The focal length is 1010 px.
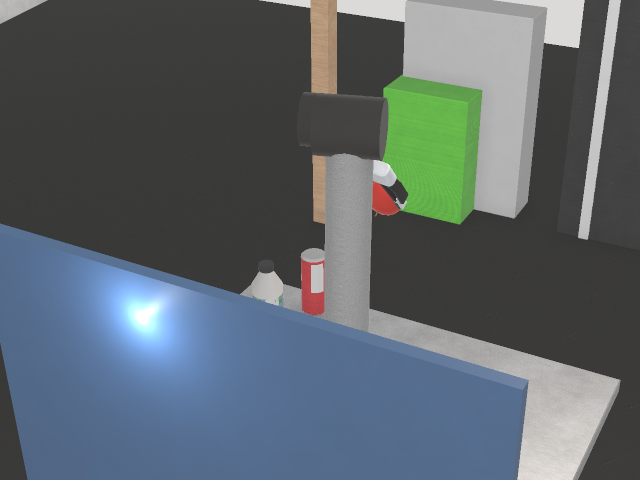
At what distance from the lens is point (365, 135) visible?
1340 millimetres

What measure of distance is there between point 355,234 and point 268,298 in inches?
22.62

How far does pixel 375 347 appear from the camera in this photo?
1.178 m

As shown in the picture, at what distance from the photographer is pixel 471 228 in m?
4.158

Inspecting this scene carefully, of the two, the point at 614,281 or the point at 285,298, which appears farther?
the point at 614,281

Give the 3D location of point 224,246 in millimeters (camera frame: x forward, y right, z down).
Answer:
(4047, -381, 26)

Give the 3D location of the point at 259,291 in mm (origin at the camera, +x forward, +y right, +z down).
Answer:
(1956, -117, 99)

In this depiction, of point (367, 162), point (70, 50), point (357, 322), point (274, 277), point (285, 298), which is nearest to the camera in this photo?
point (367, 162)

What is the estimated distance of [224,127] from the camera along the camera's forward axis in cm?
510.0

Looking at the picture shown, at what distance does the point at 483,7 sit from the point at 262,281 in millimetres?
2336

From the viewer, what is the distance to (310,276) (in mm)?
2028

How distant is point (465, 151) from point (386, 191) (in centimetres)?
233.0

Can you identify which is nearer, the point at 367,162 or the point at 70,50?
the point at 367,162

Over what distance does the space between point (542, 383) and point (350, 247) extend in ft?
2.079

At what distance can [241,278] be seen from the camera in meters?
3.833

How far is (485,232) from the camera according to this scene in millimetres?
4127

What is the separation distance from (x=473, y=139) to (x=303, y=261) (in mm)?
2205

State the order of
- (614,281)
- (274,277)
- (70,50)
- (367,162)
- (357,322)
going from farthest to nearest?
(70,50), (614,281), (274,277), (357,322), (367,162)

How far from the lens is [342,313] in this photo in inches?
57.93

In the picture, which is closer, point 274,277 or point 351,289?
point 351,289

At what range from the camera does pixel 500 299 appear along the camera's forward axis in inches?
145.24

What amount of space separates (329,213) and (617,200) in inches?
108.69

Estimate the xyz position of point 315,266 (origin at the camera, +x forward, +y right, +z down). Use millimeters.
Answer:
(2015, -9, 53)
